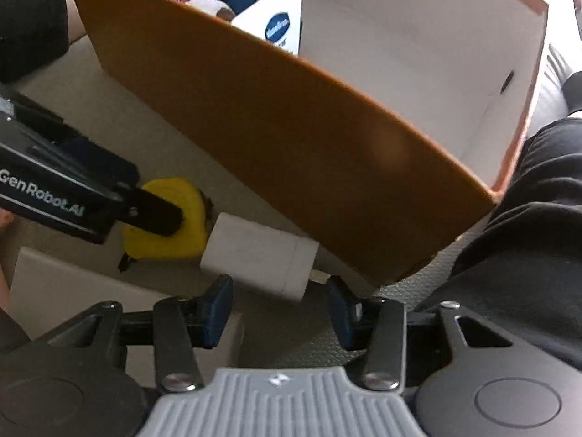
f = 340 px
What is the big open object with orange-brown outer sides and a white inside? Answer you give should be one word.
Box
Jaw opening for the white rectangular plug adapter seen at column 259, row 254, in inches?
1.2in.
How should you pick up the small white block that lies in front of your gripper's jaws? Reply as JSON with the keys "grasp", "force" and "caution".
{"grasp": "close the jaws on two opposite sides of its body", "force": "gentle but firm", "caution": "avoid pressing on the thin piece sticking out of its end"}
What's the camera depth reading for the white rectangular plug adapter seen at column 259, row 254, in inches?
6.4in.
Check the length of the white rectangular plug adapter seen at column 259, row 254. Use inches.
2.1in.
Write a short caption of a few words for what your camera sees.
Gripper reaching for a white block beside an open box
